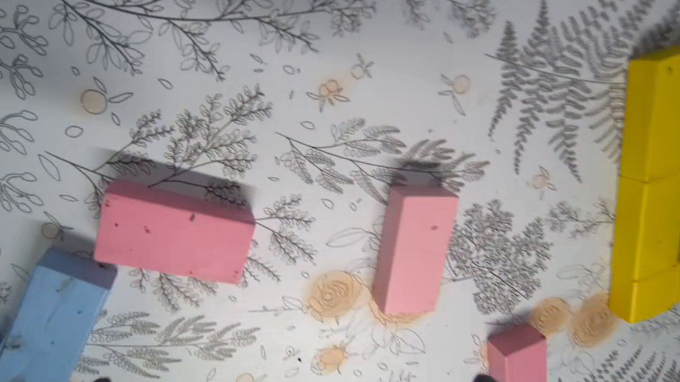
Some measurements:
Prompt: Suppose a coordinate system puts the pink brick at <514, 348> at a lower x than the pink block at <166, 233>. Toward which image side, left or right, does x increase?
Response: left

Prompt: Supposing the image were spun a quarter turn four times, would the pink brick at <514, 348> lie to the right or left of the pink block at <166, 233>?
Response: right

